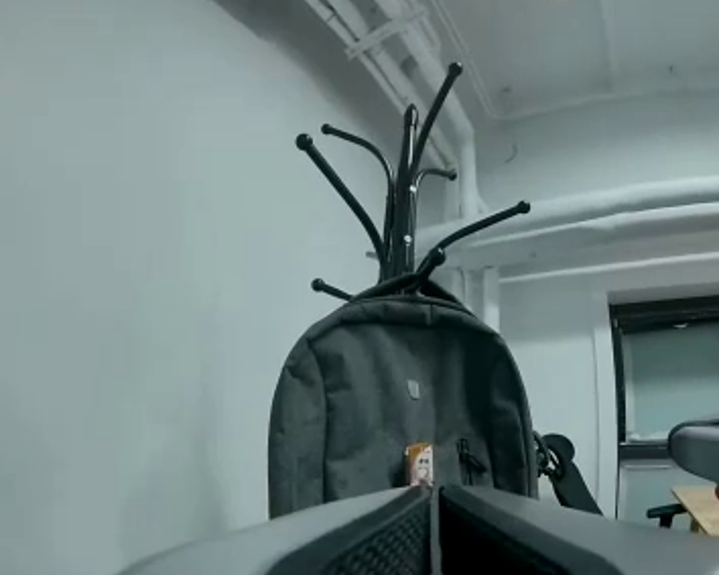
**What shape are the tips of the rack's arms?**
Round, like small balls

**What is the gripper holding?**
The gripper doesn't appear to be holding anything.

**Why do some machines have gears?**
Gears pass on turning motion and can change its speed, force or direction.

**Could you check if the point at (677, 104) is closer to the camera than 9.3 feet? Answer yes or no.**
yes

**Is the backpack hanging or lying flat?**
The backpack is hanging upright.

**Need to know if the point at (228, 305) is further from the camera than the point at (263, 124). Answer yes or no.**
no

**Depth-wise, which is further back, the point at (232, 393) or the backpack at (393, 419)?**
the point at (232, 393)

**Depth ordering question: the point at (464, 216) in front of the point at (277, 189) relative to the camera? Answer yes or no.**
no

